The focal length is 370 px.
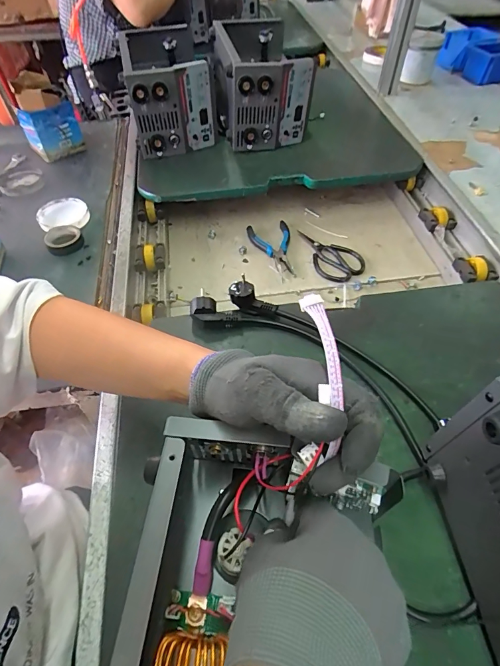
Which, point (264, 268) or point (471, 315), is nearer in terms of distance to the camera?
point (471, 315)

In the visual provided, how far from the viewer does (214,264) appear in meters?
0.72

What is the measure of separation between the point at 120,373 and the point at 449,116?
95.9 cm

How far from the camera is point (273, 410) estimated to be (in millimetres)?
231

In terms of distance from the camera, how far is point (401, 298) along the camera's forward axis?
56.2 centimetres

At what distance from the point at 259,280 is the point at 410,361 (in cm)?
31.5

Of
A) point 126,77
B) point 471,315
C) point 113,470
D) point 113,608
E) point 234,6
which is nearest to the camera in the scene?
point 113,608

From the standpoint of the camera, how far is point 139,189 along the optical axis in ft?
2.43

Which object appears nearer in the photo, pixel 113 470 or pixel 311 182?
pixel 113 470

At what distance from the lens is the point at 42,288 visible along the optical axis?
14.08 inches

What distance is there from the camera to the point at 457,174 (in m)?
0.78

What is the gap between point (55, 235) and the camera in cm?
65.1

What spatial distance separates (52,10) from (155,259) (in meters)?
1.45

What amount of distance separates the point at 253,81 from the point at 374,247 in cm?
39.2

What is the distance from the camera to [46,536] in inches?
14.05

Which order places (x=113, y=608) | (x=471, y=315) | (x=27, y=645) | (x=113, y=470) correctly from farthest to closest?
(x=471, y=315), (x=113, y=470), (x=113, y=608), (x=27, y=645)

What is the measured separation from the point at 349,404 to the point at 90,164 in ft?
2.66

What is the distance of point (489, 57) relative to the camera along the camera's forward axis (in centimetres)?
97.7

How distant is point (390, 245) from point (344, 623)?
0.70 m

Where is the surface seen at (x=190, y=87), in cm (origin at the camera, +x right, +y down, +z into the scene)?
(-11.5, -47.4, 71.8)

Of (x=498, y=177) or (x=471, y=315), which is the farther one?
(x=498, y=177)

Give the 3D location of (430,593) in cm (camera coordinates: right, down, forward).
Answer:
(16.4, 23.6, 33.8)

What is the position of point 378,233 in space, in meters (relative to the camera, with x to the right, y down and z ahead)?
(0.268, -0.206, 0.777)
